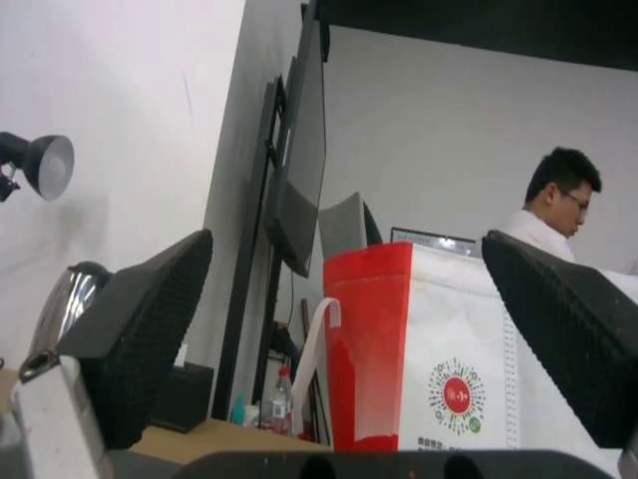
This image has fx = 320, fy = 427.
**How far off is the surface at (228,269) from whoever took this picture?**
1.15 meters.

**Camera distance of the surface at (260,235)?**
1.27 meters from the camera.

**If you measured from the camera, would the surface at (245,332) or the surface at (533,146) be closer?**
Pretty sure it's the surface at (245,332).

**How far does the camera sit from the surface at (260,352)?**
Roughly 1.49 meters from the viewpoint.

